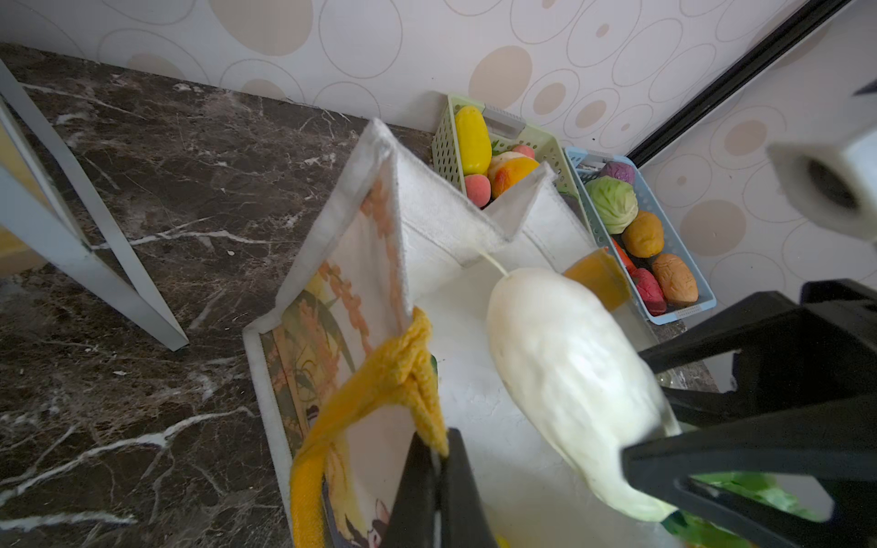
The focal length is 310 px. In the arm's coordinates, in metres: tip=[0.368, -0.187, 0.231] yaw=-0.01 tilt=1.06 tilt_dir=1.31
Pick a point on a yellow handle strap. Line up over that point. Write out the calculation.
Yellow handle strap: at (394, 377)
Spot straight below the gripper: (327, 465)
Error right in the image ≈ -0.021 m, after correcting for the viewing angle (in raw pixels, the point is right of the landing spot)
Error up in the image ≈ 0.014 m
Image right, in the arm's axes = (cos(yaw), sin(yaw)) = (cos(-0.01), sin(-0.01)) = (1.000, -0.010)
Image up, in the arm's axes = (-sin(yaw), cos(yaw)) = (0.010, 1.000)
Move = error right * image right + error up * image up = -0.021 * (1.000, -0.010) + 0.014 * (0.010, 1.000) = (-0.021, 0.014) m
Target = tip + move = (0.368, -0.187) + (-0.021, 0.014) = (0.347, -0.173) m
Length of the move = sqrt((-0.021)^2 + 0.014^2) = 0.025 m
Already lined up (within 0.02 m)? 0.025 >= 0.02, so no
